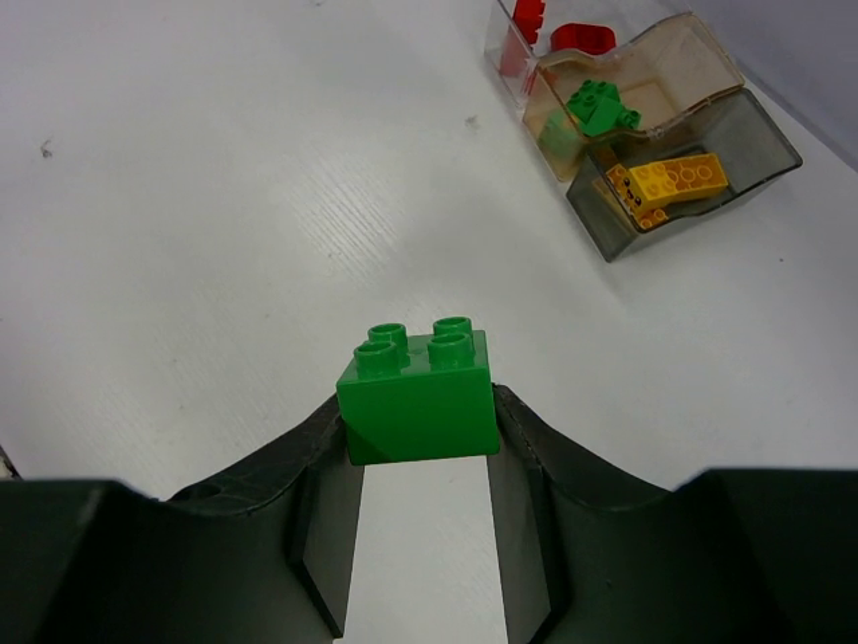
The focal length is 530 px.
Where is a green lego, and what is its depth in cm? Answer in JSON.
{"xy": [416, 399], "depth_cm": 12.2}
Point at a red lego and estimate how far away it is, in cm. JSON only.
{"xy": [594, 39], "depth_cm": 47.9}
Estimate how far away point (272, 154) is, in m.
0.443
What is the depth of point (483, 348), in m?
0.134
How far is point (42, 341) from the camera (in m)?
0.381
